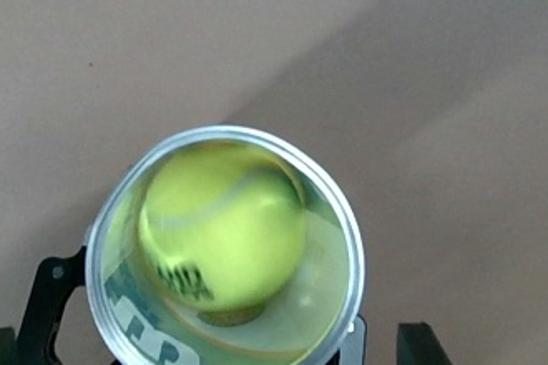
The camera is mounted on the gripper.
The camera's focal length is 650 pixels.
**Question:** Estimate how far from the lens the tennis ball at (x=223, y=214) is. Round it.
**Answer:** Around 17 cm.

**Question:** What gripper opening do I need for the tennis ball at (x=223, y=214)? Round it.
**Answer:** Around 5 cm.

